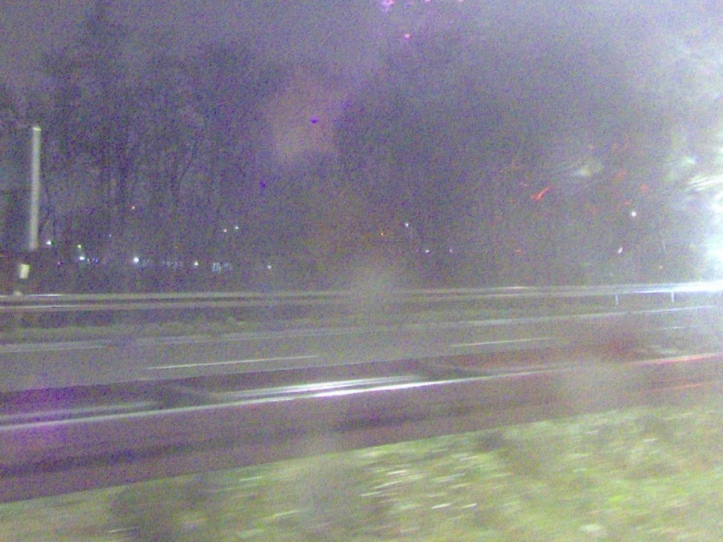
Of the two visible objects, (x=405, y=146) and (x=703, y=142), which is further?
(x=405, y=146)

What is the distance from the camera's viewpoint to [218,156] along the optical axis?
4019cm

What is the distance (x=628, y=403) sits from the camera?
597 centimetres

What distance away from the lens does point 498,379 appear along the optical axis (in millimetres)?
4741

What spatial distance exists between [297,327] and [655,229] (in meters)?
31.7

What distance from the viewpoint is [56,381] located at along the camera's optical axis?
27.0 ft

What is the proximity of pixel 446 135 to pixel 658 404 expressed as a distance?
22409mm

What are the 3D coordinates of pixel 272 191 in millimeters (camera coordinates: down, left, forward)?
(-2527, 2971, 26080)

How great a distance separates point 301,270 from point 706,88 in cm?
2702

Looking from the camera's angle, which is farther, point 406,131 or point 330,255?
point 406,131

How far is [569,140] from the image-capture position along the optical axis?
100 feet

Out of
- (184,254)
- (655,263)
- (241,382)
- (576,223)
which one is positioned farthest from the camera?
(655,263)

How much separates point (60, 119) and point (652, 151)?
29506mm

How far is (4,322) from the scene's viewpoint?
43.2ft

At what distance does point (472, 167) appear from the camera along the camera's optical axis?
28861mm

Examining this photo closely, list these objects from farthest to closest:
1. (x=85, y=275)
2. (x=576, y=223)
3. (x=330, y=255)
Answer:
(x=576, y=223) > (x=330, y=255) > (x=85, y=275)

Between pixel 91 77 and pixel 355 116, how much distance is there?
73.1 ft

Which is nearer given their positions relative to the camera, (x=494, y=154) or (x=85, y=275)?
(x=85, y=275)

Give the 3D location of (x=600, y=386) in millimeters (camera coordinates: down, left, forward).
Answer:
(708, -1498, 5546)

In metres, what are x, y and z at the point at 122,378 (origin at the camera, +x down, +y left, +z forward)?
(1.16, 2.64, 8.49)

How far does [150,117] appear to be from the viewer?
43563mm

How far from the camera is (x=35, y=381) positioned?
818cm

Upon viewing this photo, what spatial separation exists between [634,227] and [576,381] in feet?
166
